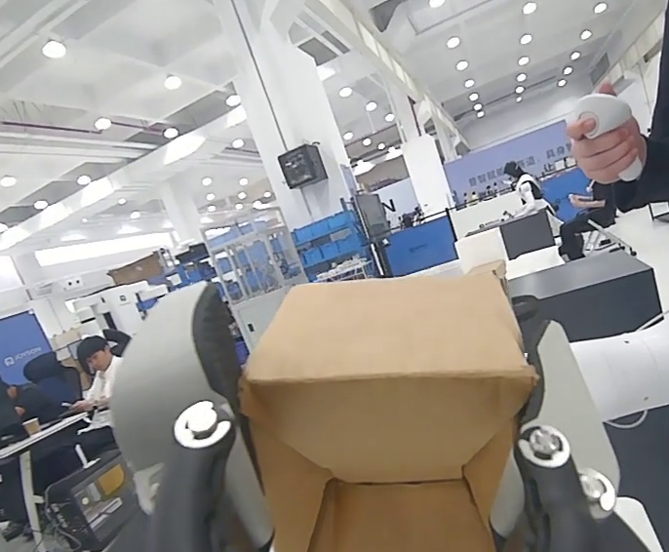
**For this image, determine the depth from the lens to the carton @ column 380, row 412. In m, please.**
0.112 m

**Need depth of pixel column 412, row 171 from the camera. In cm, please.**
700.7 cm

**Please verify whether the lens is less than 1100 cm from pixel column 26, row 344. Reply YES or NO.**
YES

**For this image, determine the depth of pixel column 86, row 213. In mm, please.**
7206 mm

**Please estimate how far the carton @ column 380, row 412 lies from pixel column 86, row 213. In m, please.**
8.017 m

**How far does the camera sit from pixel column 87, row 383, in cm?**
344.1 cm

